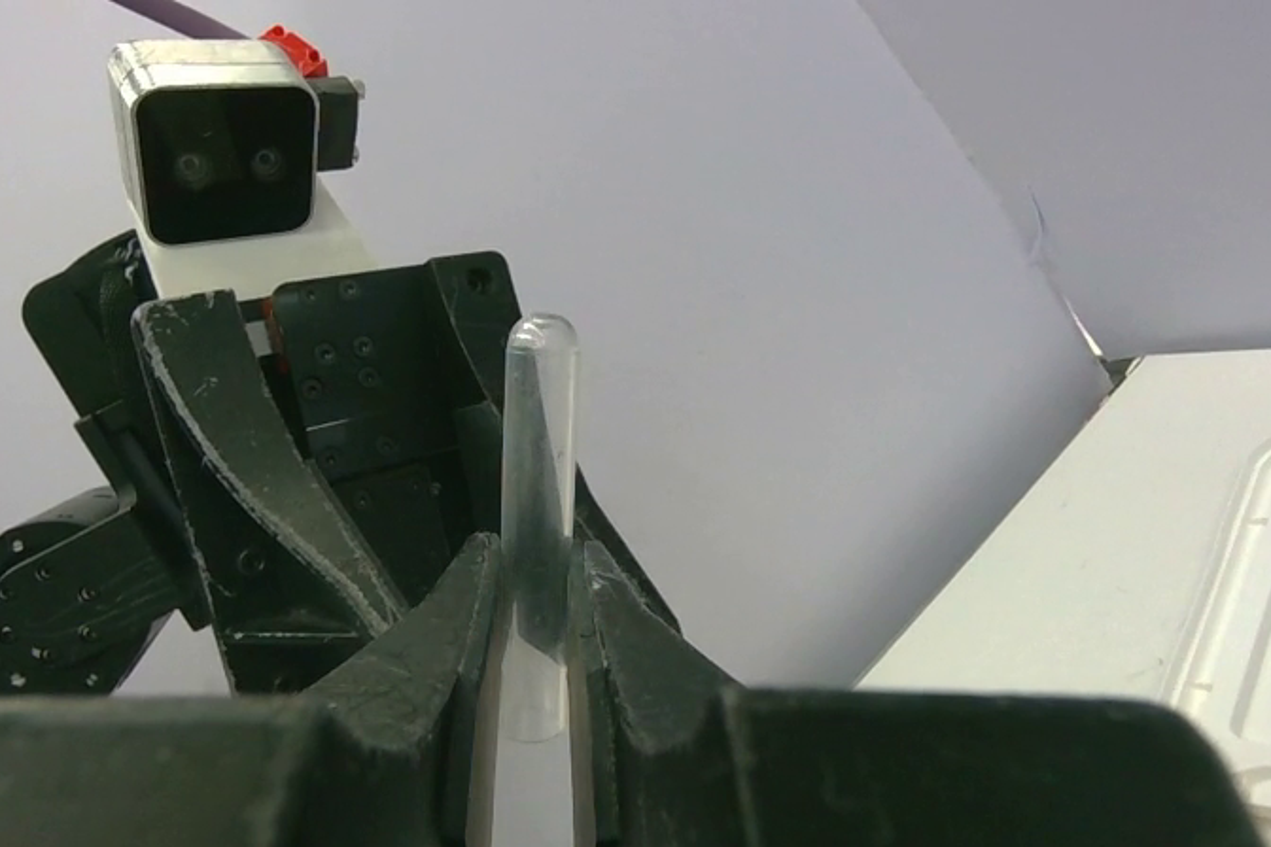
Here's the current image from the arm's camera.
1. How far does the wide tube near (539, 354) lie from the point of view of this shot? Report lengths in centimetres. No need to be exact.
12 centimetres
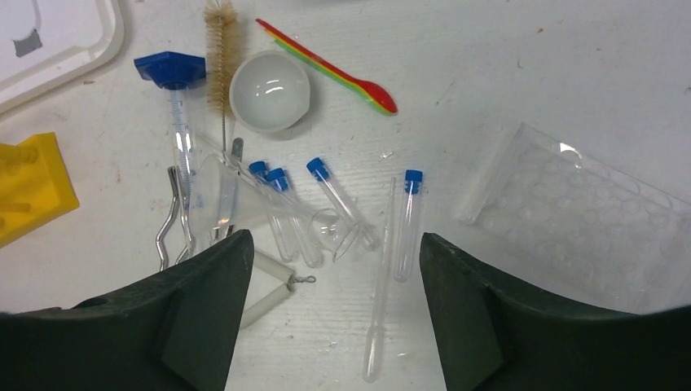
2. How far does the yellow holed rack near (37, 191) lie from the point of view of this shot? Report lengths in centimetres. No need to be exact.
32 centimetres
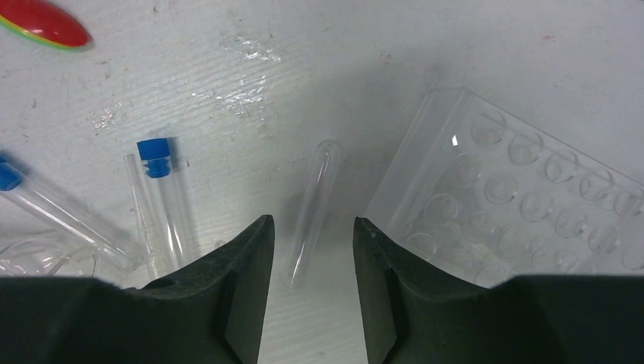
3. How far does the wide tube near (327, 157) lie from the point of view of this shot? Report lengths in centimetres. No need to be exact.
16 centimetres
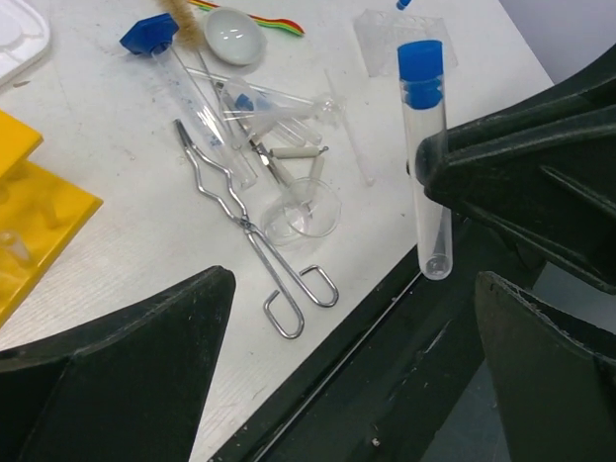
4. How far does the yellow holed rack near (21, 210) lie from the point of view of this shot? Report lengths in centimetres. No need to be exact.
32 centimetres
